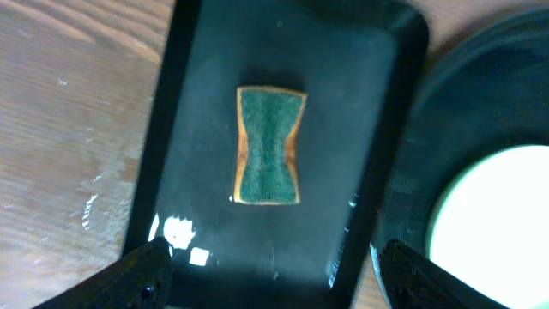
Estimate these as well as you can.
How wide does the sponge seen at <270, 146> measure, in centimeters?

Approximately 4.7 centimeters.

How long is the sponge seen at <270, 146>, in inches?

Roughly 3.7 inches at its longest.

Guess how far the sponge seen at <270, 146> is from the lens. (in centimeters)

It's roughly 22.0 centimeters from the lens.

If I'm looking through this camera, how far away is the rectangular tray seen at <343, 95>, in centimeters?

About 24.6 centimeters from the camera.

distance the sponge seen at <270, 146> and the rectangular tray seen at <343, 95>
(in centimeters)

About 8.2 centimeters, straight-line.

